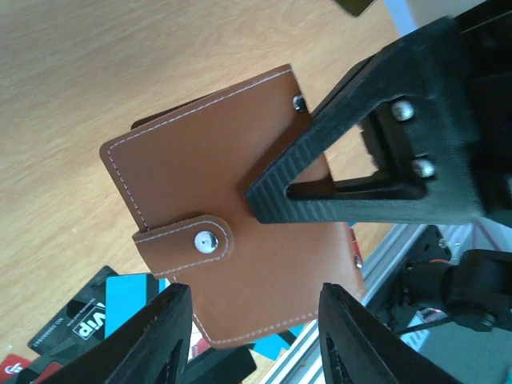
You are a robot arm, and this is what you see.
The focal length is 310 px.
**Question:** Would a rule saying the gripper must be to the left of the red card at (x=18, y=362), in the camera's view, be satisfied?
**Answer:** no

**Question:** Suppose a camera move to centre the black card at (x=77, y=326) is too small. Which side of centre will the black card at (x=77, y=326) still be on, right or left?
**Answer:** left

